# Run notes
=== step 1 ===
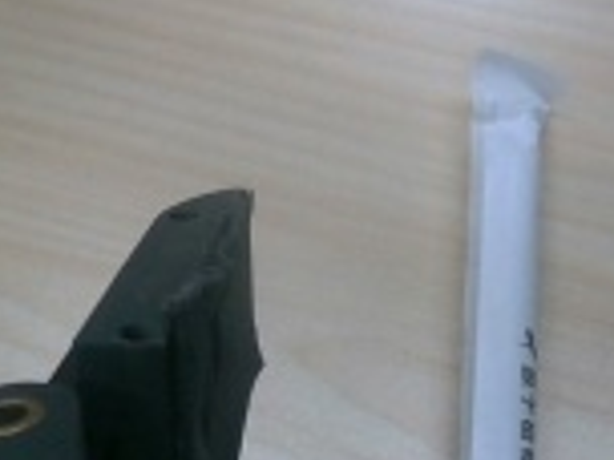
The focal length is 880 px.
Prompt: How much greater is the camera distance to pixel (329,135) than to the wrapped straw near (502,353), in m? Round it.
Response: roughly 0.04 meters

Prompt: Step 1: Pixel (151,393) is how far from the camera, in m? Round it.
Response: roughly 0.07 meters

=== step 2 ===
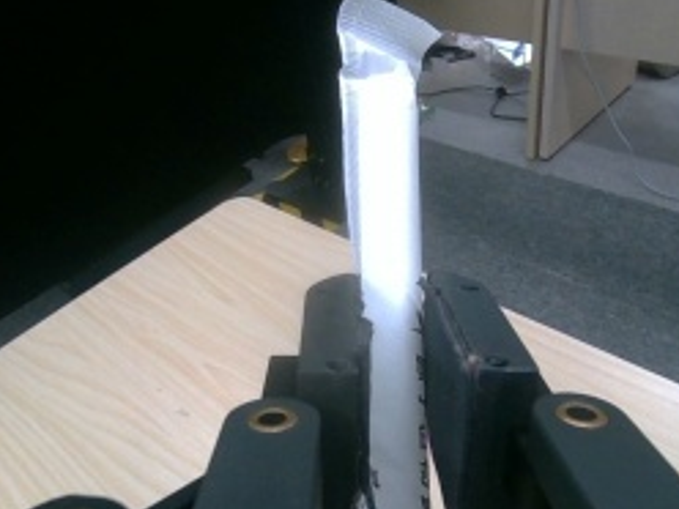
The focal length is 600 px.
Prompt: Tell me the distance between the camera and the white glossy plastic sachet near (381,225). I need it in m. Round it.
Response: roughly 0.10 meters

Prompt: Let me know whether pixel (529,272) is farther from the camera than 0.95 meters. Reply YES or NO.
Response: YES

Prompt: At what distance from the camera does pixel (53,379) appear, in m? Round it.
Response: roughly 0.45 meters

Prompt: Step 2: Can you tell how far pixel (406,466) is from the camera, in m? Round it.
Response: roughly 0.09 meters

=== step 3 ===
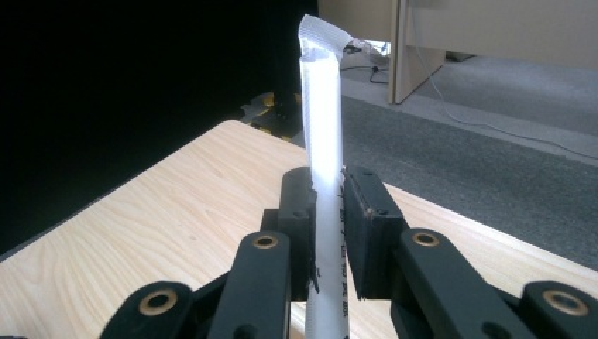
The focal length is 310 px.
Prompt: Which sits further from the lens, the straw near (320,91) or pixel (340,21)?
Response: pixel (340,21)

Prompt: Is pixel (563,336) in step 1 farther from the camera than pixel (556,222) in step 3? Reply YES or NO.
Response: NO

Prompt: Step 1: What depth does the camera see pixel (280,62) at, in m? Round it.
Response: roughly 0.24 meters

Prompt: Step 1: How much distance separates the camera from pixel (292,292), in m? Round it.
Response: roughly 0.20 meters

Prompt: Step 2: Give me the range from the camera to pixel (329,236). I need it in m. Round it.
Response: roughly 0.54 meters

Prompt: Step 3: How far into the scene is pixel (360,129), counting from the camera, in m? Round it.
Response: roughly 1.61 meters

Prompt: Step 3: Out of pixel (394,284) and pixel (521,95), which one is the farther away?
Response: pixel (521,95)

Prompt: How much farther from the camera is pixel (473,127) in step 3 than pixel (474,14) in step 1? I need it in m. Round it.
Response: 1.23 meters

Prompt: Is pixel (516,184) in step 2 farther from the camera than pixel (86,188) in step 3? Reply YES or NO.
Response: YES

